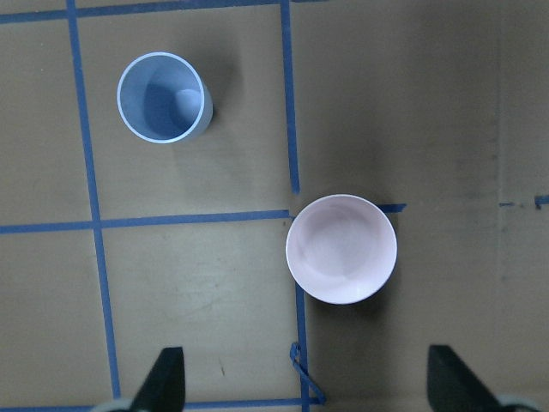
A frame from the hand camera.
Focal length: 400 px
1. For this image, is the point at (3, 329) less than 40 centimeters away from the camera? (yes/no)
no
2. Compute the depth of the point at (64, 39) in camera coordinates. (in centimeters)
about 44.7 centimeters
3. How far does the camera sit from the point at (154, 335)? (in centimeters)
about 49.4 centimeters
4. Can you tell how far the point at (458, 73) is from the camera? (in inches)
about 17.4 inches
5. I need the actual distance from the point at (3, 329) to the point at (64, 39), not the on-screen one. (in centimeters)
about 36.2 centimeters
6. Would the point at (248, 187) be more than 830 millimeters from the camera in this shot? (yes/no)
no
